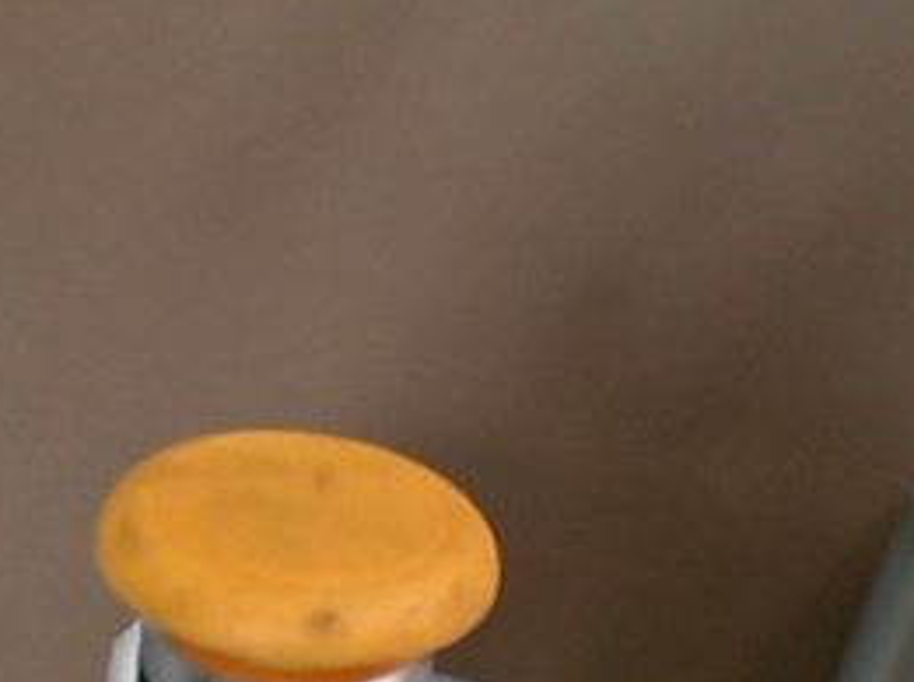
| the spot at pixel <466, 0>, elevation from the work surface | 0.0 cm |
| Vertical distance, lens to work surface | 47.1 cm |
